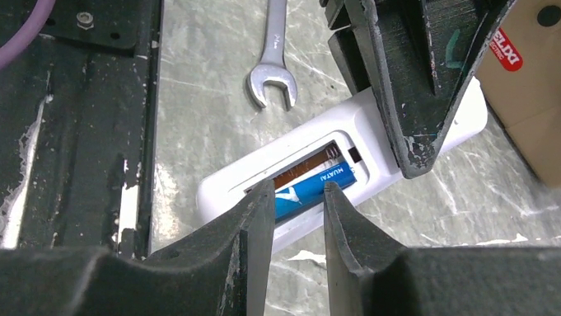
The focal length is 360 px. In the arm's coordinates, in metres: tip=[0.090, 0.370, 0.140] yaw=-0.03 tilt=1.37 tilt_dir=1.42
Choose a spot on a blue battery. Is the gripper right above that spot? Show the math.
Blue battery: at (296, 198)
Spot straight below the gripper: (296, 189)
Error right in the picture ≈ 0.001 m
Error up in the picture ≈ -0.004 m
Picture right, in the arm's axes = (cos(yaw), sin(yaw)) = (cos(-0.03), sin(-0.03)) = (1.000, -0.030)
Picture up, in the arm's axes = (-sin(yaw), cos(yaw)) = (0.030, 1.000)
Move = error right × picture right + error up × picture up = 0.001 × (1.000, -0.030) + (-0.004) × (0.030, 1.000) = (0.001, -0.004) m
Target = tip + move = (0.090, 0.370) + (0.001, -0.004) = (0.091, 0.366) m
Distance to move = √(0.001² + (-0.004)²) = 0.004 m
Lined up (within 0.02 m)? 0.004 < 0.02, so yes
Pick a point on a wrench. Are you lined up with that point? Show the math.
Wrench: at (269, 73)
Spot straight below the gripper: (296, 189)
Error right in the picture ≈ 0.030 m (measured parallel to the ground, though from here the point appears left of the landing spot)
Error up in the picture ≈ 0.155 m
Picture right, in the arm's axes = (cos(yaw), sin(yaw)) = (cos(-0.03), sin(-0.03)) = (1.000, -0.030)
Picture up, in the arm's axes = (-sin(yaw), cos(yaw)) = (0.030, 1.000)
Move = error right × picture right + error up × picture up = 0.030 × (1.000, -0.030) + 0.155 × (0.030, 1.000) = (0.035, 0.154) m
Target = tip + move = (0.090, 0.370) + (0.035, 0.154) = (0.125, 0.524) m
Distance to move = √(0.035² + 0.154²) = 0.158 m
Lined up (within 0.02 m)? 0.158 ≥ 0.02, so no
